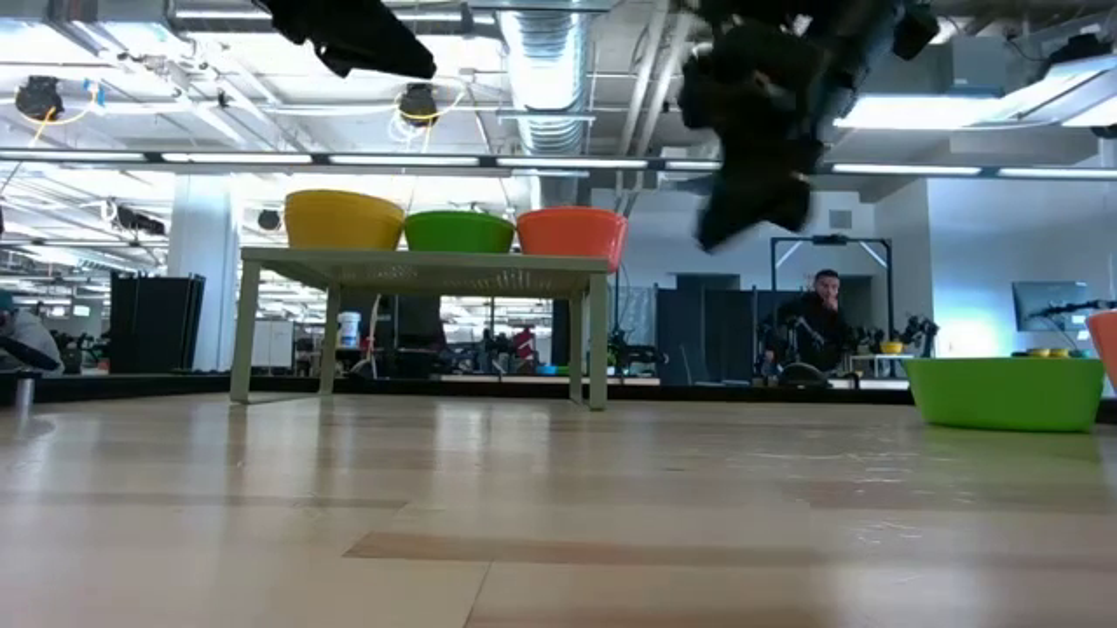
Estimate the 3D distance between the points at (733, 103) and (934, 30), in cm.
13.4
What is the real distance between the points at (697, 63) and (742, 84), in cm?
3.4
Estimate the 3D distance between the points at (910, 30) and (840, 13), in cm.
5.6
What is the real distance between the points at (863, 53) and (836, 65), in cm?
2.1
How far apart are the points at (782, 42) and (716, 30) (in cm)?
9.3
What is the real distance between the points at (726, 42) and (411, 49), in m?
0.19
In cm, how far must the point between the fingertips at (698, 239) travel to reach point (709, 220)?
1.7
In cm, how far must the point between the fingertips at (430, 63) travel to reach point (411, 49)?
1.9
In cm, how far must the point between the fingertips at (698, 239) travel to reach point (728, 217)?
2.5
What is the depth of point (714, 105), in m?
0.41
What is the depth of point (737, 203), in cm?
36.5
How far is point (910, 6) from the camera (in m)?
0.38
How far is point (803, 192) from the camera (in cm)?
42.8
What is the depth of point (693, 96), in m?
0.41
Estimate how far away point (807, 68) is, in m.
0.30
